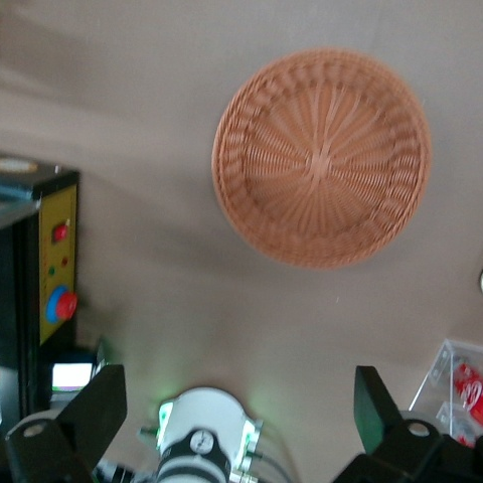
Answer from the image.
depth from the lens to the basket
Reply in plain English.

It's 56.4 cm away.

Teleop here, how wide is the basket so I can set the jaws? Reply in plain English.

Close to 28.9 cm.

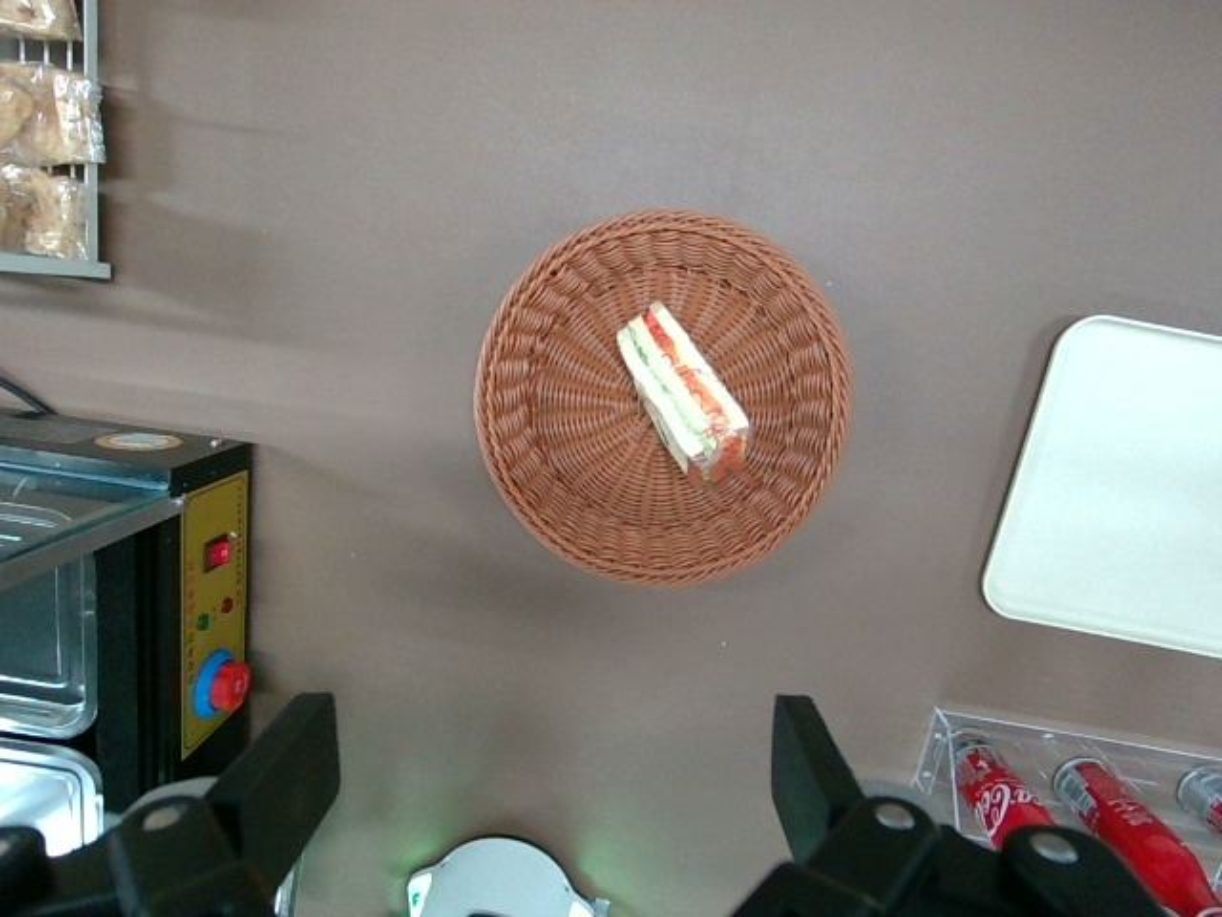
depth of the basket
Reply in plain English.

It's 63.4 cm away.

